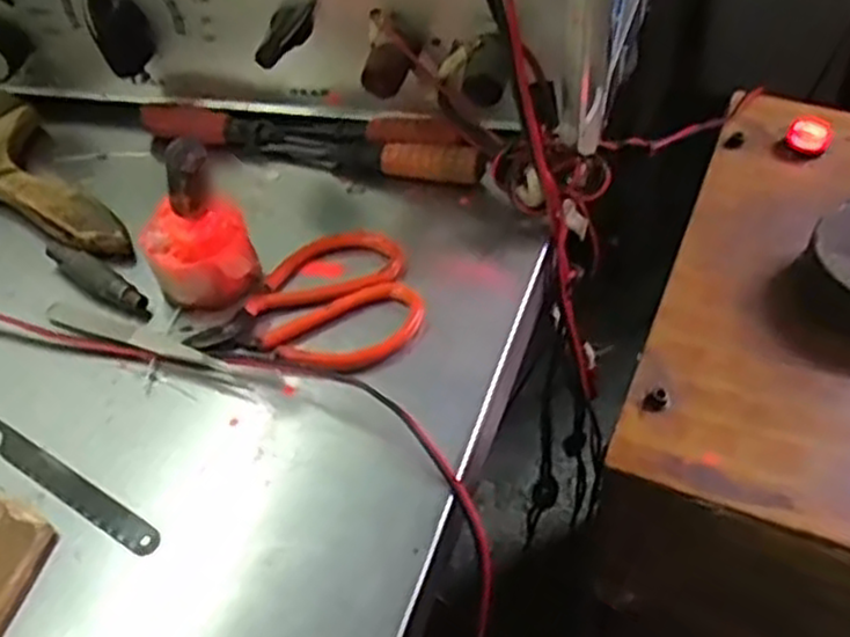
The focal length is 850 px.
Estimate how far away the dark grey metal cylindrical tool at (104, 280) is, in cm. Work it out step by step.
Opposite edges: (47, 245), (151, 315)
Real span across the view ≈ 6.1 cm
Apparent span = √((151 − 47)² + (315 − 245)²) = 125 px
Distance from the camera = focal length × real span ÷ apparent span = 850 × 6.1 ÷ 125 = 41.5 cm
